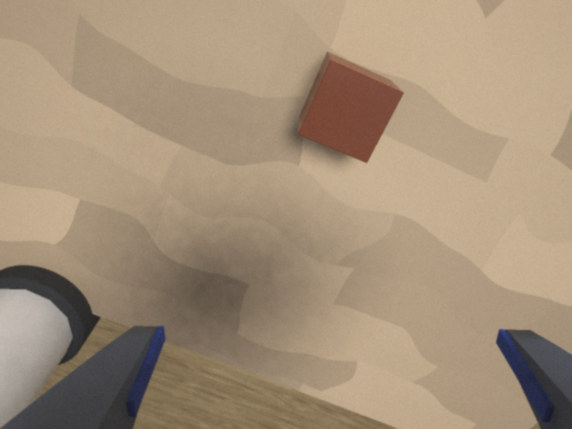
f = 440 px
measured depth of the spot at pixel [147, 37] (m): 0.27
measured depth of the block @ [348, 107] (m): 0.24
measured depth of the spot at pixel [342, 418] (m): 1.62
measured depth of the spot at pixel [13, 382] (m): 0.28
